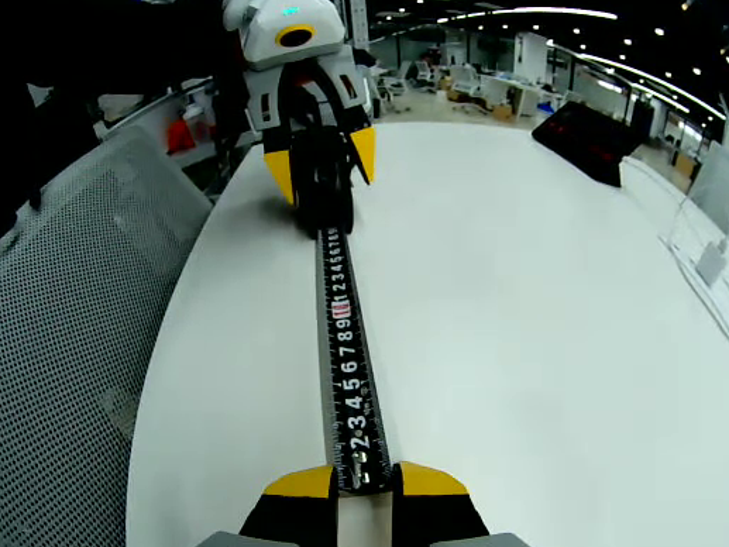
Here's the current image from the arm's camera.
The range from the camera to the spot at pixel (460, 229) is 25 cm.
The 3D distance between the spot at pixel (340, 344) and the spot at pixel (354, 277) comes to 6 cm.
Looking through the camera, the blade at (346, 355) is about 15 cm away.
